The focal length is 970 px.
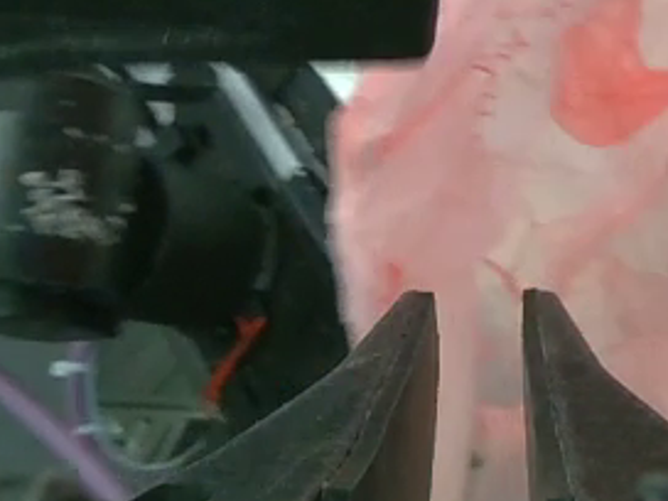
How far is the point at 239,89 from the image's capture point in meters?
0.44

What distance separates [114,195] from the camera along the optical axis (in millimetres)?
321

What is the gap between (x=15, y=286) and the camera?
1.001ft

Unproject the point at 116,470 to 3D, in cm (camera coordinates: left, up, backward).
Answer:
(9.1, -9.3, -44.3)

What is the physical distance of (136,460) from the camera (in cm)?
43.7

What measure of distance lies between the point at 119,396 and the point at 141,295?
0.10 m

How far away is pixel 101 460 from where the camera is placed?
45.0 cm

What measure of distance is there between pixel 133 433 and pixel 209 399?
1.87 inches

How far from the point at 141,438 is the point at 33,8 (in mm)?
380

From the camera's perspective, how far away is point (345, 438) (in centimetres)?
9.6

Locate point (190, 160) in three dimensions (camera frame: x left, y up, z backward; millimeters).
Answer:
(62, 40, -445)

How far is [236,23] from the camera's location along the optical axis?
2.98 inches

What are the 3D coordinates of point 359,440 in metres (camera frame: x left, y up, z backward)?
(-0.003, -0.018, -0.095)

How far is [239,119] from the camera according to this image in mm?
434

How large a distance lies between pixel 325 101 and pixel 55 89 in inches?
5.31

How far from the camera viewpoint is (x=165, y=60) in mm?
79
